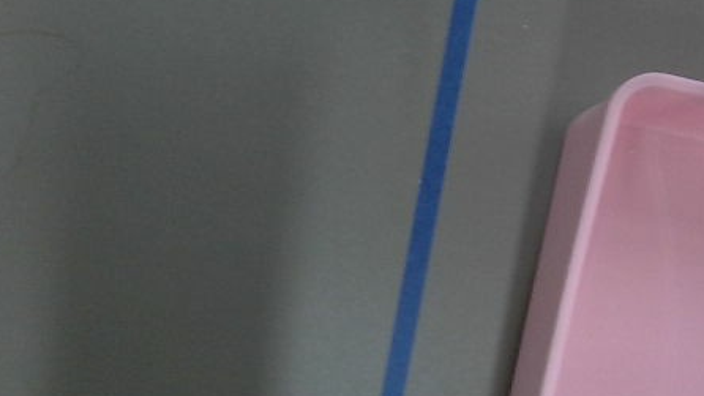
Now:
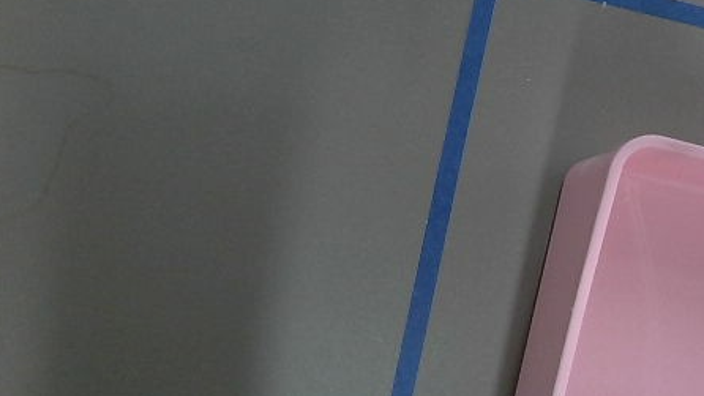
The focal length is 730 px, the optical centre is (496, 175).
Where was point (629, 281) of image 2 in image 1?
[637, 239]
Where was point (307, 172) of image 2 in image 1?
[292, 131]
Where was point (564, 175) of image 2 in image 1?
[566, 128]
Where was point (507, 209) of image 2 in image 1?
[506, 165]
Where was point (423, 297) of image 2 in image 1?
[419, 260]
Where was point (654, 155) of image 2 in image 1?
[657, 96]
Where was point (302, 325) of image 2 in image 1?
[293, 292]
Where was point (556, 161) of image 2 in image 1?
[557, 113]
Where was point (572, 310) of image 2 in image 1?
[569, 266]
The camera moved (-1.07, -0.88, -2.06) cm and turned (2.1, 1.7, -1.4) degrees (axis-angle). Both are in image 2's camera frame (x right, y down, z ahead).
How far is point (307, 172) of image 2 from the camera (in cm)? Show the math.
Match in image 1: (292, 131)
Lens distortion: small
Without the rotation = (292, 131) rotated by (-2.1, -1.7, 1.4) degrees = (270, 152)
Shift in x = 270 - 307 = -37 px
Pixels from centre = 270 - 496 = -226 px
Depth = (focal length * move right - pixels from centre * move ahead) / shift = (730 * (-1.07) - (-226) * (-2.06)) / (-37) = (-781.1 - 465.56) / (-37) = -1246.66 / (-37) = 33.7 cm
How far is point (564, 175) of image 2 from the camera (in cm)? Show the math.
Match in image 1: (566, 128)
Lens distortion: small
Without the rotation = (566, 128) rotated by (-2.1, -1.7, 1.4) degrees = (545, 156)
Shift in x = 545 - 564 = -19 px
Pixels from centre = 545 - 496 = 49 px
Depth = (focal length * move right - pixels from centre * move ahead) / shift = (730 * (-1.07) - 49 * (-2.06)) / (-19) = (-781.1 - (-100.94)) / (-19) = -680.16 / (-19) = 35.8 cm
